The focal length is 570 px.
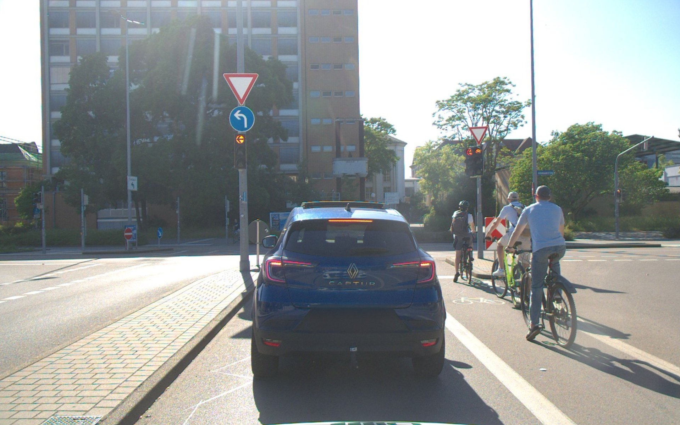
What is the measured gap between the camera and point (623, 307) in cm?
928

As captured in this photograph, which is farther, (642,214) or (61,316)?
(642,214)

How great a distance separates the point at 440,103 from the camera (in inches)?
2706

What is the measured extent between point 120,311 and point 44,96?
79812 mm

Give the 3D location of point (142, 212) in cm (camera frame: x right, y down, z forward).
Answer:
(-2280, -3, 6644)

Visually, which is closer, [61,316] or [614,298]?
[61,316]

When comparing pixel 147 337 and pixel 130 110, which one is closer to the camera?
pixel 147 337

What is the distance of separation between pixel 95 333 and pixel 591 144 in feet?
141

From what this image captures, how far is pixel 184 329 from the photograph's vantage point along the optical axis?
6.86 metres

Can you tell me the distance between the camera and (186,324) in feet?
23.4

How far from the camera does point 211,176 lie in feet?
169

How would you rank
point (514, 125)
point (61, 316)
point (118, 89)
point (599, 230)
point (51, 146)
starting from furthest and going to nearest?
point (51, 146) > point (514, 125) > point (118, 89) > point (599, 230) > point (61, 316)

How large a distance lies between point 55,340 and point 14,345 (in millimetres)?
429

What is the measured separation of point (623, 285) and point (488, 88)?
56.8 m

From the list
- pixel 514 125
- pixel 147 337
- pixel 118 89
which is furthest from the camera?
pixel 514 125

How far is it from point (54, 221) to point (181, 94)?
27162 mm

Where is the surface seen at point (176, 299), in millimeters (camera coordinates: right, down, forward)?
(-2654, 1346, 9361)

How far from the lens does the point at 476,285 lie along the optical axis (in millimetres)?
12155

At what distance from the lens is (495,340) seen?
6.91 m

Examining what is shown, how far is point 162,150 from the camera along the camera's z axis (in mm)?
49867

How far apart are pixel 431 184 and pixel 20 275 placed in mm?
66399

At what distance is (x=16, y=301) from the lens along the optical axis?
1075cm

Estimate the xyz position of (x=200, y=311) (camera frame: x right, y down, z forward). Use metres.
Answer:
(-1.98, 1.34, 8.16)
